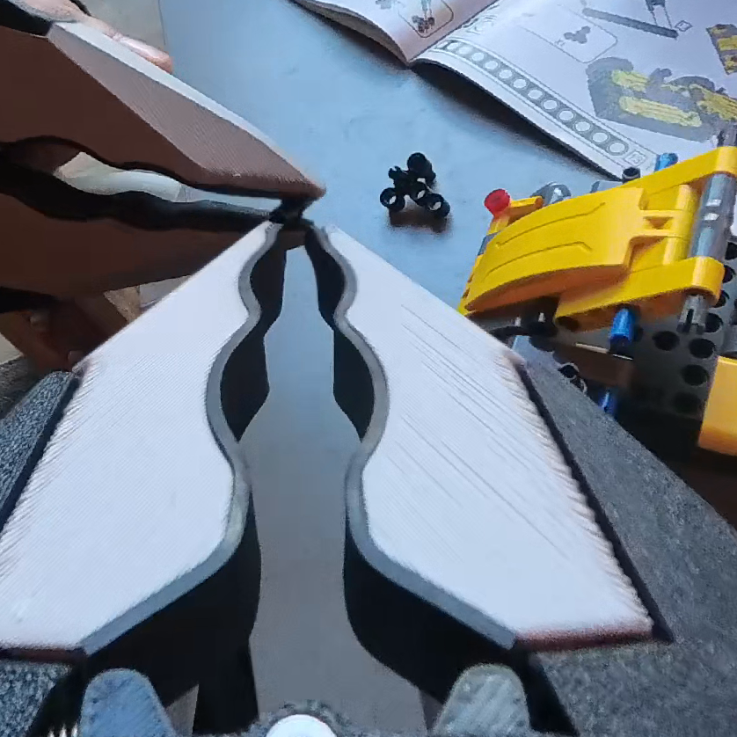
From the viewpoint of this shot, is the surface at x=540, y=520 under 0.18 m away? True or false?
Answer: True.
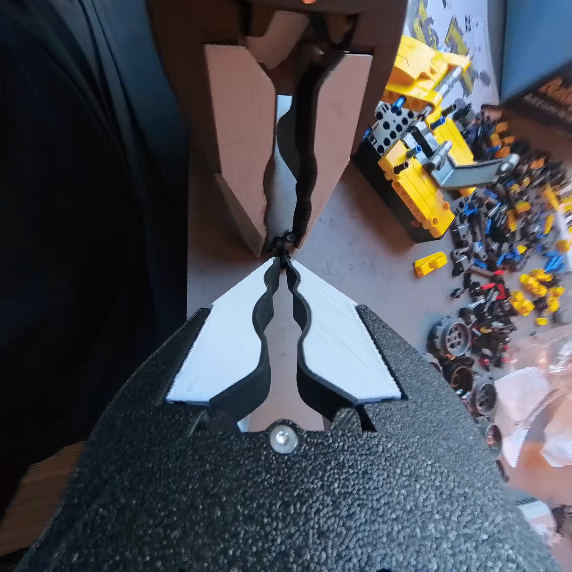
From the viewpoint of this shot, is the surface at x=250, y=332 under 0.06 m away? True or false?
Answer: False.
